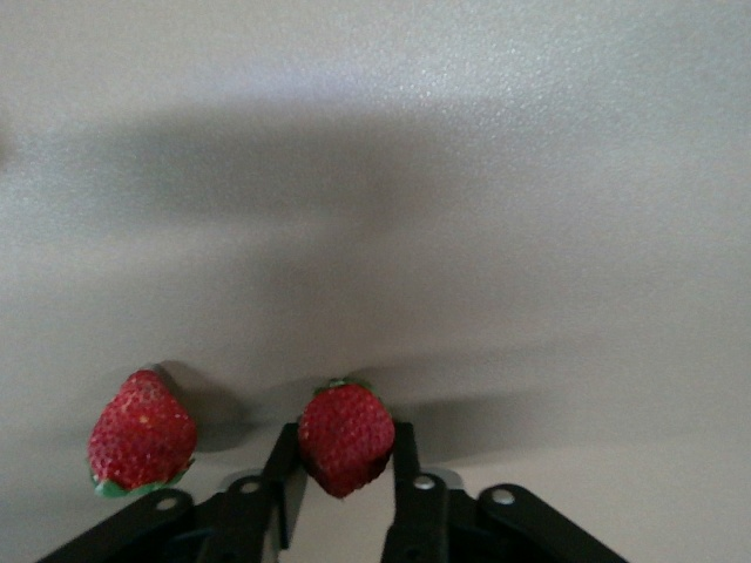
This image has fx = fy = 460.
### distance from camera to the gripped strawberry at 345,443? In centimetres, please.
It's roughly 13.7 centimetres from the lens.

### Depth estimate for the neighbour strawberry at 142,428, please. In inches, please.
Somewhere near 5.4 inches.

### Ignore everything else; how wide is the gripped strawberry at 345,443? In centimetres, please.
The gripped strawberry at 345,443: about 3.0 centimetres.

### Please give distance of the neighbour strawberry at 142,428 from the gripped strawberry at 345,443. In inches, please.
About 2.5 inches, straight-line.

